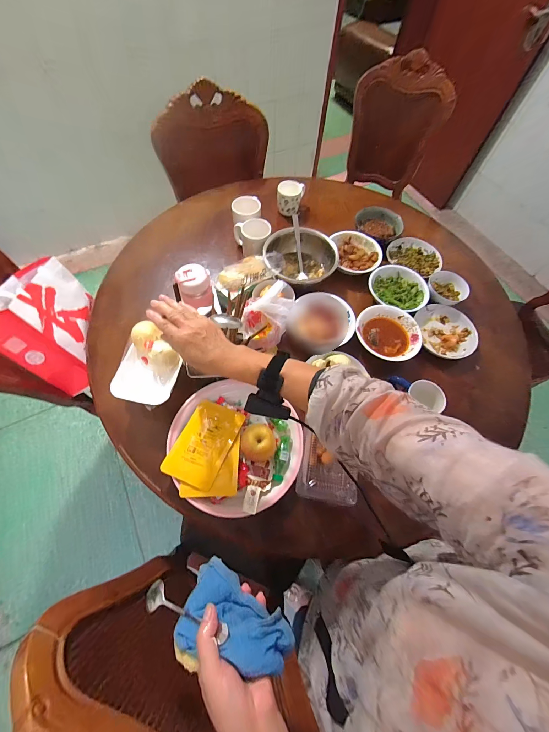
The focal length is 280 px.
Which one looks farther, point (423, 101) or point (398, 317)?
point (423, 101)

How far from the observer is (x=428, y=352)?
32.48 inches

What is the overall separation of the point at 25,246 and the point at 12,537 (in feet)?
5.935

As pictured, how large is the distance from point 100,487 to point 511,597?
154.9 centimetres

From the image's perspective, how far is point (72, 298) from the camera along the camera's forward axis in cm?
81.3

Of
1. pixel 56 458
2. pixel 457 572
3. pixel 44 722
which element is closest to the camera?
pixel 457 572

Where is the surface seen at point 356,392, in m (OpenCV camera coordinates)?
(0.102, 0.033, 0.349)

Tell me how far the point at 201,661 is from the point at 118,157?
2436mm

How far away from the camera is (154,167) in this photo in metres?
1.907

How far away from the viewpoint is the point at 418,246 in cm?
102.5

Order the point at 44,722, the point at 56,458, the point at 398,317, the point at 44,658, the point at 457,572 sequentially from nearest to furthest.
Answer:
1. the point at 457,572
2. the point at 44,722
3. the point at 44,658
4. the point at 398,317
5. the point at 56,458

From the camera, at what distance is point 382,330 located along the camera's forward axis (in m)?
0.802

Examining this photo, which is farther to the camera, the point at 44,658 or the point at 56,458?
the point at 56,458

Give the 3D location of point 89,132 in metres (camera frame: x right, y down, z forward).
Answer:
(-1.112, -1.399, 1.687)

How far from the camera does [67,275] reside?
0.824 m

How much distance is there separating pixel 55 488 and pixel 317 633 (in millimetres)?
1337

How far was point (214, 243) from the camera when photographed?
3.107 feet

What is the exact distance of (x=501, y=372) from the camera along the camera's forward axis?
32.06 inches

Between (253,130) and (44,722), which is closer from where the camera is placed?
(44,722)

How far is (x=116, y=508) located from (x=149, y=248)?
114.7cm

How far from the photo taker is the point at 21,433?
1.431 metres

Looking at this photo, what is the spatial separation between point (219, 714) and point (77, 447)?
1.450 meters

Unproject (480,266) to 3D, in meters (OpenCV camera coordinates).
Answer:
(0.734, -0.354, 1.002)
